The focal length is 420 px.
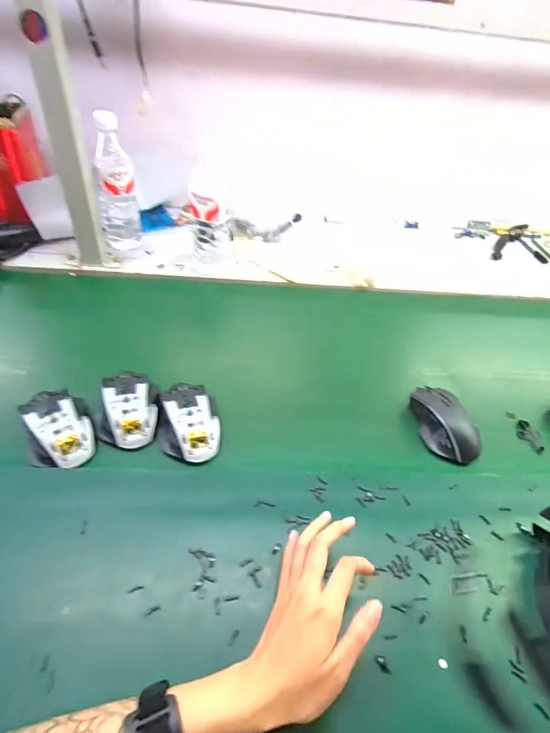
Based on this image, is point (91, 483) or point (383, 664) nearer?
point (383, 664)

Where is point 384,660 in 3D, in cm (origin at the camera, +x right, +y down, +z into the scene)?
(9.6, 25.6, 36.4)

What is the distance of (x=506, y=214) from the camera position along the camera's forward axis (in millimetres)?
1085

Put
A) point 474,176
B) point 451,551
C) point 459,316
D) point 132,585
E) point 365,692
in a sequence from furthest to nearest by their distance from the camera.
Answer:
point 474,176 → point 459,316 → point 451,551 → point 132,585 → point 365,692

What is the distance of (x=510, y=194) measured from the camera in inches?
41.81

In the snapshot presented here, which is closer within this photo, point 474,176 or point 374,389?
point 374,389

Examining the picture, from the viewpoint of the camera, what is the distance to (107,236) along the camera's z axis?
31.38 inches

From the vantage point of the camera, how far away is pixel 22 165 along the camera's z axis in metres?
0.753

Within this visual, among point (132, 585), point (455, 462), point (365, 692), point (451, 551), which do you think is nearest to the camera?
point (365, 692)

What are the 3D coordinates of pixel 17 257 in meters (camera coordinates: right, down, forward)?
(-0.464, -0.196, 0.752)

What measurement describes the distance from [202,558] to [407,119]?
3.231ft

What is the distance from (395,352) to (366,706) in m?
0.679

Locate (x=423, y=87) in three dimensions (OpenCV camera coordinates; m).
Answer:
(0.321, -0.603, 0.901)

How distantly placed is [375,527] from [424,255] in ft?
2.266

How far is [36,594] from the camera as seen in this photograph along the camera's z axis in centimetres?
39.3

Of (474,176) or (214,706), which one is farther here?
(474,176)

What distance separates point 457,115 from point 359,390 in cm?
66.3

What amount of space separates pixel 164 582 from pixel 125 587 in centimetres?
3.5

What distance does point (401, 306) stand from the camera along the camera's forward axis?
2.942 ft

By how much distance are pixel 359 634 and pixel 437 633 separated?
10.8cm

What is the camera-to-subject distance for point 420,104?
36.35 inches

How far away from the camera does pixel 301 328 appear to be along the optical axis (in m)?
0.912

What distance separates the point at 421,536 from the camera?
0.448m
